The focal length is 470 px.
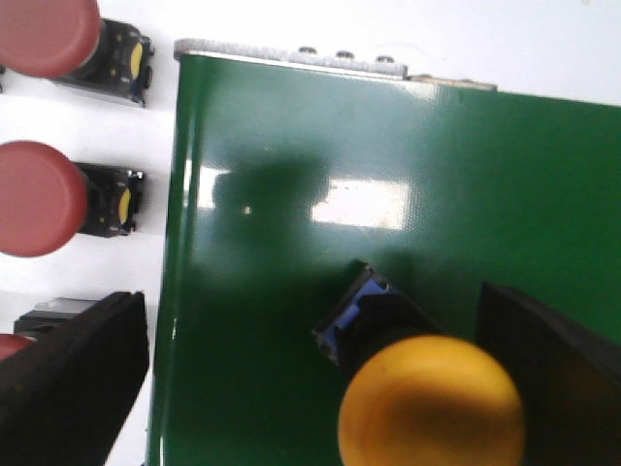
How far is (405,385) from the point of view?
0.269ft

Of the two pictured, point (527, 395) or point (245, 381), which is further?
point (245, 381)

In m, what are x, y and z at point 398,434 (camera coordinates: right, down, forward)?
(0.015, 0.038, 0.081)

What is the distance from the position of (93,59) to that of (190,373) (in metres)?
0.118

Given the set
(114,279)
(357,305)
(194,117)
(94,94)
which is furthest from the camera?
(114,279)

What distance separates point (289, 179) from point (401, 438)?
0.101 meters

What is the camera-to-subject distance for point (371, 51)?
0.235 meters

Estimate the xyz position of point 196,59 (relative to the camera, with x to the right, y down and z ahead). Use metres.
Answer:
(-0.039, -0.051, 0.162)

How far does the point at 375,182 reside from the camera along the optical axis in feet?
0.550

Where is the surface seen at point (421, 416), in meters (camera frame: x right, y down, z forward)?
(0.019, 0.035, 0.081)

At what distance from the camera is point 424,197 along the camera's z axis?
0.169m

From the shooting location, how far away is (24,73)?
6.16 inches

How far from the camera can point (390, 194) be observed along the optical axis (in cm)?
16.8

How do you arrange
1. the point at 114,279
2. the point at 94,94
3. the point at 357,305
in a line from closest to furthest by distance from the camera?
the point at 357,305 < the point at 94,94 < the point at 114,279

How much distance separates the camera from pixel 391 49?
23.5cm

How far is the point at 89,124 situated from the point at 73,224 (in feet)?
0.282

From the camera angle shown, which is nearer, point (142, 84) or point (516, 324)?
point (516, 324)

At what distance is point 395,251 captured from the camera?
0.555ft

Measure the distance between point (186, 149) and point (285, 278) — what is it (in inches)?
2.21

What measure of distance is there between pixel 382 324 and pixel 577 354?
4.8 cm

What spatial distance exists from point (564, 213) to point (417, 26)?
118 millimetres

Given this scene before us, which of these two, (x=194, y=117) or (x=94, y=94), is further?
(x=94, y=94)

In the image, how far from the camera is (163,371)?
0.166 metres
